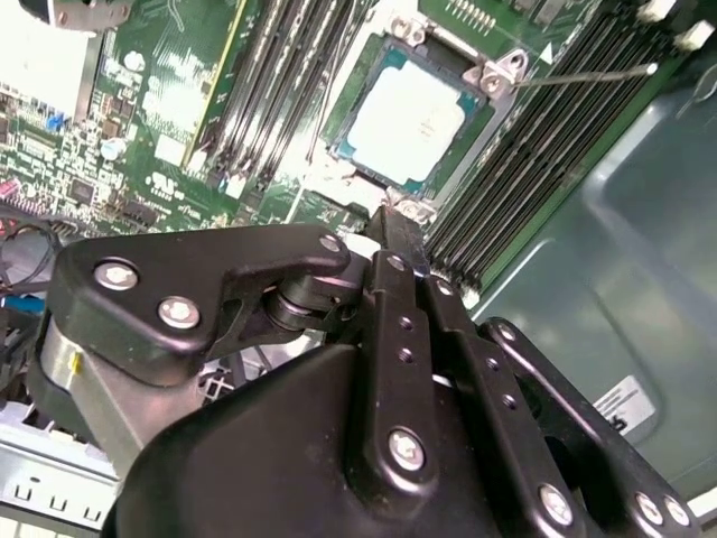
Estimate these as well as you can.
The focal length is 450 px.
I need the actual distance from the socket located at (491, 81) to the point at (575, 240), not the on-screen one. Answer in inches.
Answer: approx. 3.3 in
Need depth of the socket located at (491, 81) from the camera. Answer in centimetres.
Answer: approx. 19.3 cm
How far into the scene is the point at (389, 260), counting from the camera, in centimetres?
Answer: approx. 11.9 cm
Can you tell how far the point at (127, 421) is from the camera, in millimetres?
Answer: approx. 61 mm
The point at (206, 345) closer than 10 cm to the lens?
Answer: yes
